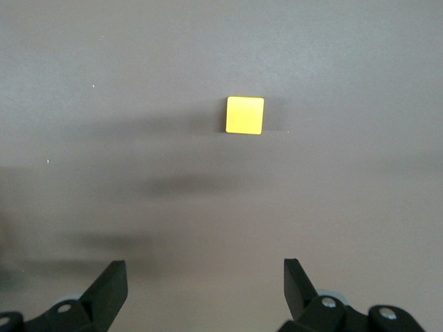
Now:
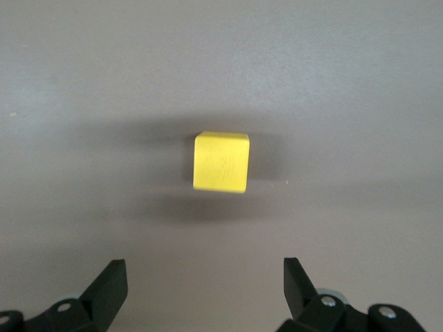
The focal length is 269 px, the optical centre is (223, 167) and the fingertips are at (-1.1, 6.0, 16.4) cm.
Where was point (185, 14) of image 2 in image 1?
[217, 12]
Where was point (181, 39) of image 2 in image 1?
[214, 30]
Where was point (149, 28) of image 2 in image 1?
[192, 22]
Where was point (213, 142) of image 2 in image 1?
[240, 101]
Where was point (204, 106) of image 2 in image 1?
[231, 78]
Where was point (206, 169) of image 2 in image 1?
[234, 119]
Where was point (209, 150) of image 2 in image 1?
[237, 106]
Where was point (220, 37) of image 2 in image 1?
[241, 29]
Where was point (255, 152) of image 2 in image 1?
[266, 110]
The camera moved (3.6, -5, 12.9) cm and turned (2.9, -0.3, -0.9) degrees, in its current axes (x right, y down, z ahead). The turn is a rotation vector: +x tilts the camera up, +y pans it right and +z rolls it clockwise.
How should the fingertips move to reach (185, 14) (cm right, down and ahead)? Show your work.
In image 1: (217, 12)
Lens distortion: small
With the camera's turn undone = (217, 12) rotated by (-2.9, 0.3, 0.9) degrees = (221, 30)
Disparity in x = 221 - 185 = 36 px
Pixels from centre = 221 - 223 = -2 px
Depth = (focal length * move right - pixels from centre * move ahead) / disparity = (269 * 3.6 - (-2) * 12.9) / 36 = (968.4 - (-25.8)) / 36 = 994.2 / 36 = 27.6 cm
Right of the camera = (x - centre x) * depth / focal length = (185 - 223) * 27.6 / 269 = -3.9 cm
Down from the camera = (y - centre y) * depth / focal length = (14 - 167) * 27.6 / 269 = -15.7 cm
From the fingertips = (right, down, depth) - fingertips = (-3.9, -15.7, 27.6) - (-1.1, 6.0, 16.4) = (-2.8, -21.7, 11.2) cm
Between the fingers? no
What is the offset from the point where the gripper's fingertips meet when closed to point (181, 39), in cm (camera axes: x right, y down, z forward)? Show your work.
In image 1: (214, 30)
Lens distortion: small
With the camera's turn undone = (214, 30) rotated by (-2.9, 0.3, 0.9) degrees = (218, 47)
Disparity in x = 218 - 181 = 37 px
Pixels from centre = 218 - 223 = -5 px
Depth = (focal length * move right - pixels from centre * move ahead) / disparity = (269 * 3.6 - (-5) * 12.9) / 37 = (968.4 - (-64.5)) / 37 = 1032.9 / 37 = 27.9 cm
Right of the camera = (x - centre x) * depth / focal length = (181 - 223) * 27.9 / 269 = -4.4 cm
Down from the camera = (y - centre y) * depth / focal length = (39 - 167) * 27.9 / 269 = -13.3 cm
From the fingertips = (right, down, depth) - fingertips = (-4.4, -13.3, 27.9) - (-1.1, 6.0, 16.4) = (-3.3, -19.3, 11.5) cm
Between the fingers? no
